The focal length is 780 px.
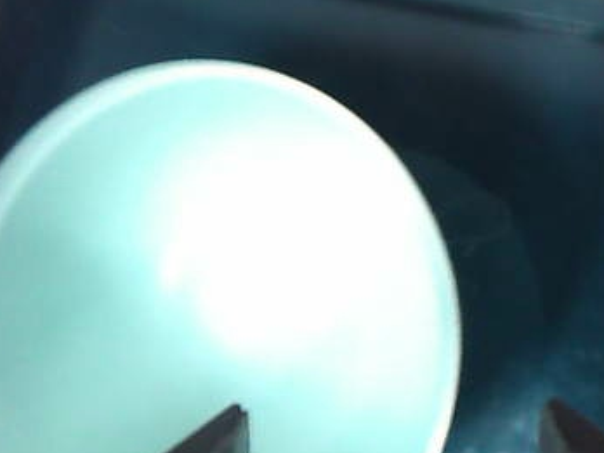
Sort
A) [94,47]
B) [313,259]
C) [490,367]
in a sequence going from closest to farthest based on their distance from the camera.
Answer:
1. [490,367]
2. [313,259]
3. [94,47]

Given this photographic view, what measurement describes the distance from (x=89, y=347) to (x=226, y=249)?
0.045 metres

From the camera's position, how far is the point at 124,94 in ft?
0.621

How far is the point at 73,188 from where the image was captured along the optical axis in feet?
0.667

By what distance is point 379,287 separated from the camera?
21.0cm

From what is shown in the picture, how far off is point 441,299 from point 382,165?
0.030 meters

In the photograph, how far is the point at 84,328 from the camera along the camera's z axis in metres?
0.213

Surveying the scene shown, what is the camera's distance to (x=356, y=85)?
0.729ft

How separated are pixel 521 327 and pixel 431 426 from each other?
0.054 m

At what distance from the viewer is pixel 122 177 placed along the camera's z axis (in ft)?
0.682

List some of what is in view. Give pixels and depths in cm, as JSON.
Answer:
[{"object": "bowl", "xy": [195, 330], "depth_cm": 22.9}]

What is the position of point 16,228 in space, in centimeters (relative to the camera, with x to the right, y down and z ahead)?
(-6.8, 0.1, 19.8)

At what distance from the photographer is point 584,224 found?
0.636 ft

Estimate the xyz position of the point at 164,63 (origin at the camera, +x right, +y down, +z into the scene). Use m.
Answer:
(-0.042, -0.050, 0.248)

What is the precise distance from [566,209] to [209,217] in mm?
98

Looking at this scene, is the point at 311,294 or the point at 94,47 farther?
the point at 94,47

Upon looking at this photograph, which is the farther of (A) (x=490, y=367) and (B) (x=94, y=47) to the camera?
(B) (x=94, y=47)

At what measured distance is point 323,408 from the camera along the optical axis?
0.705ft
